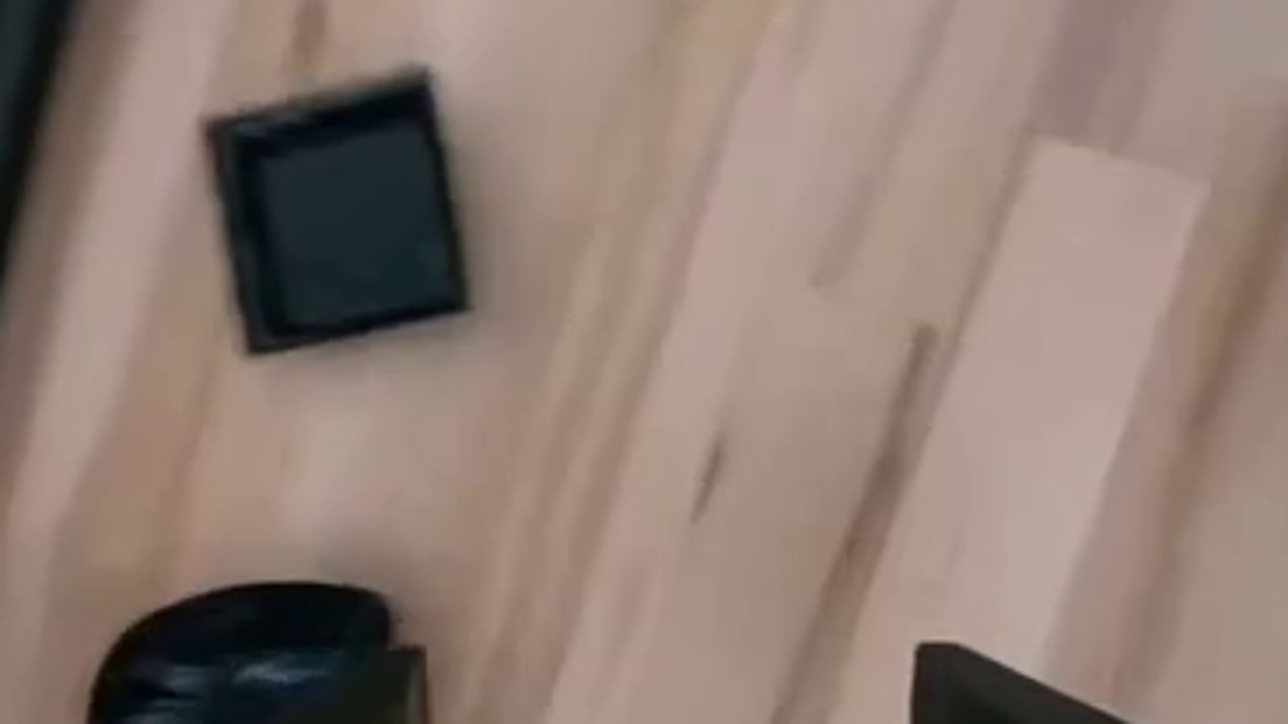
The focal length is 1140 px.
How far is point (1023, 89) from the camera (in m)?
0.270
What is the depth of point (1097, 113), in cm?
26.8
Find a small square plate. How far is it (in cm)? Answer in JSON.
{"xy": [330, 159], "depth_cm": 29.2}
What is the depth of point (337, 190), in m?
0.292
